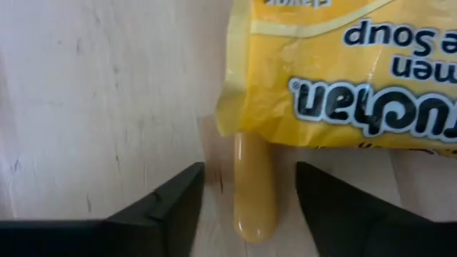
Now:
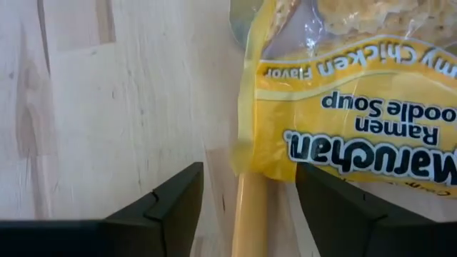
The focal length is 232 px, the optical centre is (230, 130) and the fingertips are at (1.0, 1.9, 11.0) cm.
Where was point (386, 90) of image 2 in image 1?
[443, 16]
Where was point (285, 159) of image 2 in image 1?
[289, 115]
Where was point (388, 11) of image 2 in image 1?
out of view
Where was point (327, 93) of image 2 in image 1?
[353, 25]
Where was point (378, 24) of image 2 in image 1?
out of view
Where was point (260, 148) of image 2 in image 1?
[255, 100]
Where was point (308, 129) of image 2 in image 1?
[323, 76]
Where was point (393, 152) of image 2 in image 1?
[445, 106]
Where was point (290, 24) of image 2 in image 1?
out of view
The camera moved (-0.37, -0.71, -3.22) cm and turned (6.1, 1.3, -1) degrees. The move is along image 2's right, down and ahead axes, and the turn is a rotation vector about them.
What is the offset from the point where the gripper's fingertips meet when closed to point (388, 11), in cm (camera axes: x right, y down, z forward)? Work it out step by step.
Match in image 1: out of view, so can't triangulate
Depth by eye: about 10.7 cm
Right of the camera: about 7.4 cm
Down from the camera: about -5.6 cm
From the fingertips = (right, down, depth) - fingertips = (7.4, -5.6, 10.7) - (1.0, 1.9, 11.0) = (6.4, -7.5, -0.3) cm
Between the fingers? no
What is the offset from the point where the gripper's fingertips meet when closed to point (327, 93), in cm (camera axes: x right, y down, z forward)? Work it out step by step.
Match in image 1: (353, 25)
Lens distortion: small
Without the rotation = (353, 25) rotated by (-6.1, -1.3, 1) degrees = (343, 56)
Parallax in y = 56 - 93 = -37 px
Pixels from centre = 56 - 130 = -74 px
Depth = (focal length * move down - pixels from centre * move ahead) / parallax = (232 * (-0.71) - (-74) * (-3.22)) / (-37) = (-164.72 - 238.28) / (-37) = -403 / (-37) = 10.9 cm
Right of the camera = (x - centre x) * depth / focal length = (327 - 230) * 10.9 / 232 = 4.6 cm
Down from the camera = (y - centre y) * depth / focal length = (93 - 130) * 10.9 / 232 = -1.7 cm
From the fingertips = (right, down, depth) - fingertips = (4.6, -1.7, 10.9) - (1.0, 1.9, 11.0) = (3.6, -3.6, -0.1) cm
Between the fingers? no
